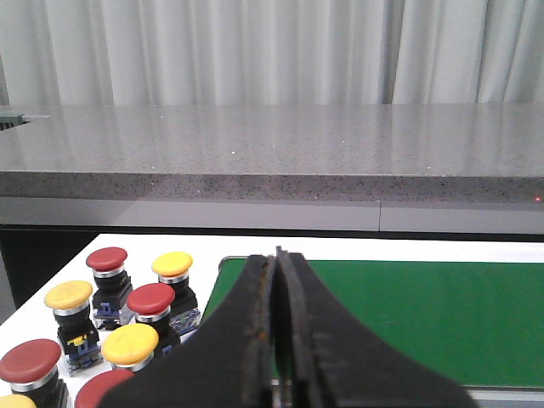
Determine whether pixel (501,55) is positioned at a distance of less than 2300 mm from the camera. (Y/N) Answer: Y.
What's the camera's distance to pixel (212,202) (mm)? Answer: The depth is 604 mm.
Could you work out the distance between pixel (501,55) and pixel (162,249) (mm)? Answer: Roughly 958 mm.
